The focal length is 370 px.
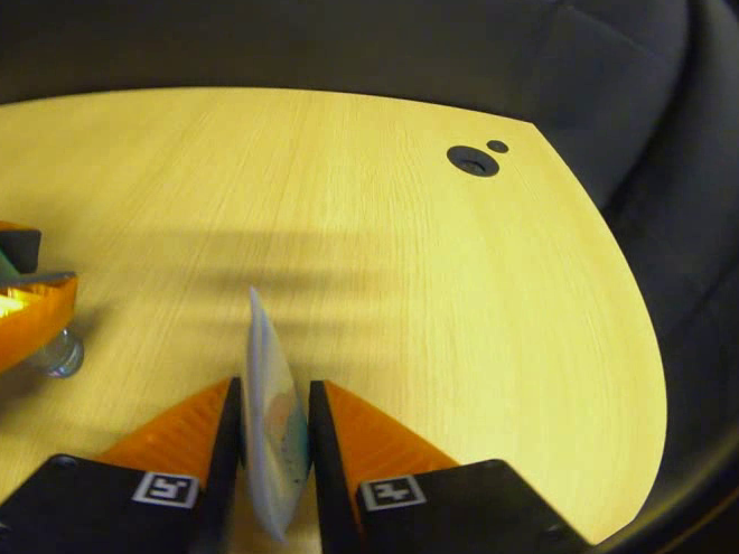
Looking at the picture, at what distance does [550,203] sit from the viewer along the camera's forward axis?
31.4 centimetres

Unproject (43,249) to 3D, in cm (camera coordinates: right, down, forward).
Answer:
(-23.7, -1.6, 18.4)

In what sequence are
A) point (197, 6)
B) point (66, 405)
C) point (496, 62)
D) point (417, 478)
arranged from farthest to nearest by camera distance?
1. point (496, 62)
2. point (197, 6)
3. point (66, 405)
4. point (417, 478)

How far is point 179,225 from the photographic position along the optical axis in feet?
0.731

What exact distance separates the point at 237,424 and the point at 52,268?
0.639 feet

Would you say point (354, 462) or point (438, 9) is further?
point (438, 9)

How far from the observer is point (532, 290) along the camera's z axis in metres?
0.245

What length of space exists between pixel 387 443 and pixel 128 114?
43.0 cm

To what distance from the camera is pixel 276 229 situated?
23.6cm

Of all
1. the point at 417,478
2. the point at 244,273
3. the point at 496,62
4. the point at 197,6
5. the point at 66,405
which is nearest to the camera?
the point at 417,478

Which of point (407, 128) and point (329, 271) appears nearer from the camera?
point (329, 271)

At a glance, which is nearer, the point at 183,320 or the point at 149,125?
the point at 183,320

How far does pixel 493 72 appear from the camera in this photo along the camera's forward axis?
0.348 metres

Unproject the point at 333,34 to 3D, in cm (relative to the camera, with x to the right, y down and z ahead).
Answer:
(-2.0, -28.9, 30.0)

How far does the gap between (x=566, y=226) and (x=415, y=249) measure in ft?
0.538

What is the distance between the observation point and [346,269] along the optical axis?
0.227m

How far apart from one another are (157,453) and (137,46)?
18.02 inches

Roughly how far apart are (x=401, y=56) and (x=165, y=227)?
32.5 centimetres

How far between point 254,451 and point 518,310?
19.6cm

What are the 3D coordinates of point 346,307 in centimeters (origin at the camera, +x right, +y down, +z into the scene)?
(-1.3, 2.0, 21.1)

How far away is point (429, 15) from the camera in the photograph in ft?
0.920

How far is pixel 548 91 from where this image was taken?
0.367 metres

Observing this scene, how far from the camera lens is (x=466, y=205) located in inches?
11.27
